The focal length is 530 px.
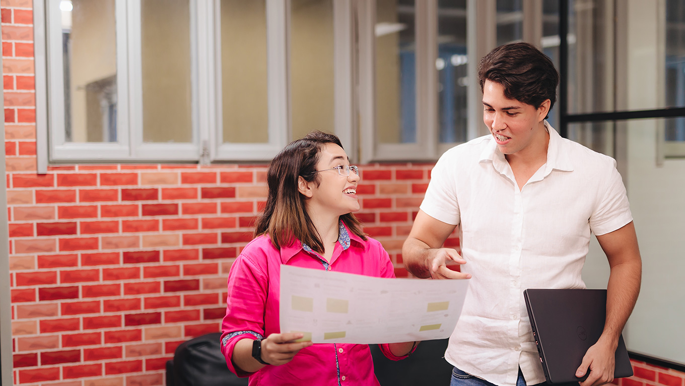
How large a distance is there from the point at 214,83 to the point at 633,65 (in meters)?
2.46

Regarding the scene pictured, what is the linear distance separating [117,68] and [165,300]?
1183 mm

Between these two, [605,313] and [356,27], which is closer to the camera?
[605,313]

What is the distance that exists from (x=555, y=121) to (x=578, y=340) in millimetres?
2375

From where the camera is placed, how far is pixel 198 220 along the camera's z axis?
2730 mm

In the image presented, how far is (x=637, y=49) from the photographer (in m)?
3.13

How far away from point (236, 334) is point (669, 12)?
300 cm

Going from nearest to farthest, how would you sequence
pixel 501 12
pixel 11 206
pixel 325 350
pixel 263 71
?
pixel 325 350, pixel 11 206, pixel 263 71, pixel 501 12

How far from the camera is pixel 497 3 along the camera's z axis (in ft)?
11.2

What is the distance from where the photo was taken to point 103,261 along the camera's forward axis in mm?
2557

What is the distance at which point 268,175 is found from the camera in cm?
162

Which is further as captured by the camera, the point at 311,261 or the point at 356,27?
the point at 356,27

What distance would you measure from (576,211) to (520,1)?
2377mm

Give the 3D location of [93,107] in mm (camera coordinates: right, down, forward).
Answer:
(-1225, -421, 2586)

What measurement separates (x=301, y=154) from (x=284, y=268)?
0.54m

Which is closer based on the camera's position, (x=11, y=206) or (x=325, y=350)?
(x=325, y=350)

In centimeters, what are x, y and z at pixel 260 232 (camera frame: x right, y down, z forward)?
(-25, 12, 159)

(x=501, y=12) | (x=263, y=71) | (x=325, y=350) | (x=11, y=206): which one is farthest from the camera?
(x=501, y=12)

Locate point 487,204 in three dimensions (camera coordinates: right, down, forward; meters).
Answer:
(0.44, 0.03, 1.60)

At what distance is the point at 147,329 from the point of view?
2.64 meters

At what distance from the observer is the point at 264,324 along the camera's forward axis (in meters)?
1.43

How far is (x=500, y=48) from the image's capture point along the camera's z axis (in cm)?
155

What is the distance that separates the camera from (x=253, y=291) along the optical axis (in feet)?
4.57
